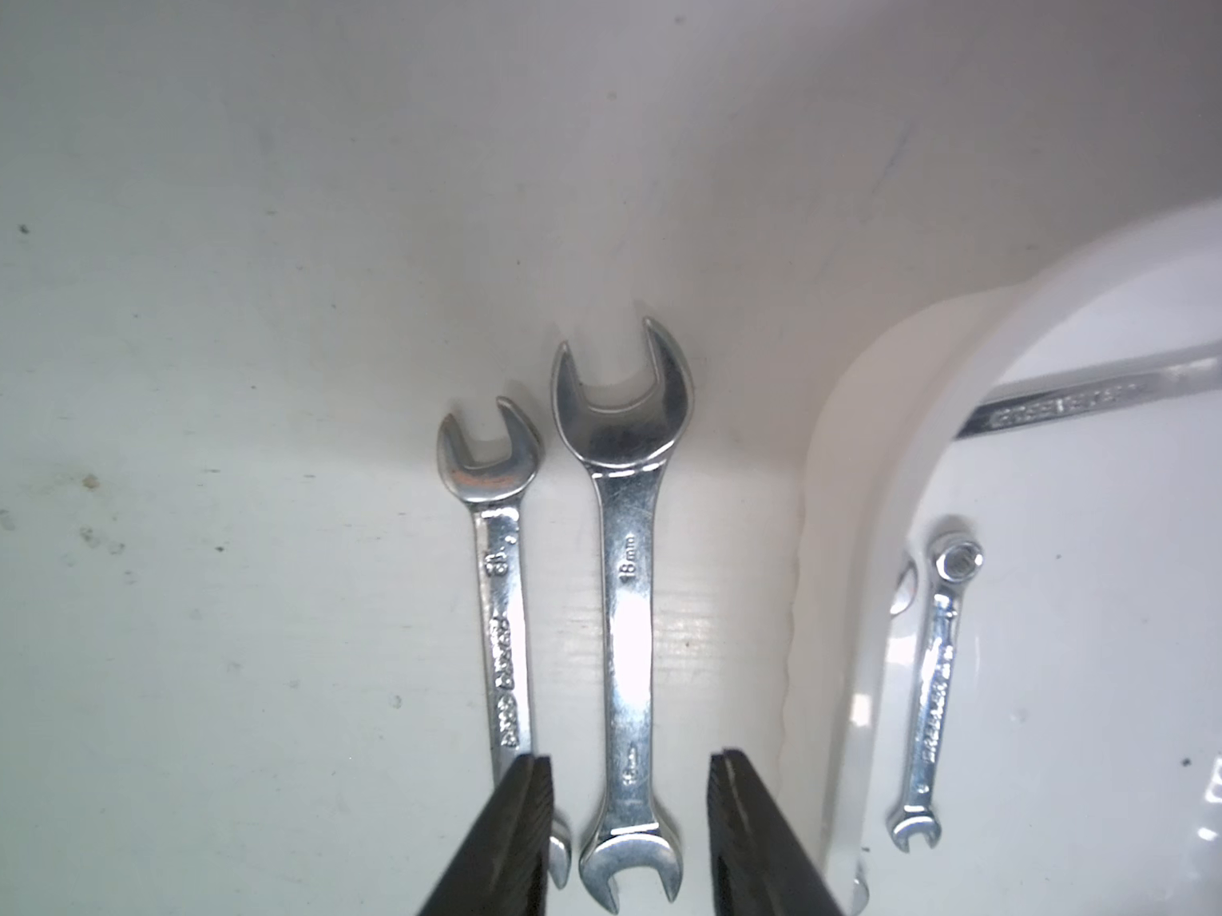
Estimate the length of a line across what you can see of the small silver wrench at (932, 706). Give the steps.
True size ≈ 9.5 cm
Opposite edges: (913, 835), (959, 532)
Size in pixels = √((959 − 913)² + (835 − 532)²) = 306 px
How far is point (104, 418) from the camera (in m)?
0.139
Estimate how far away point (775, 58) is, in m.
0.118
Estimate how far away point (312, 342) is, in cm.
13.4
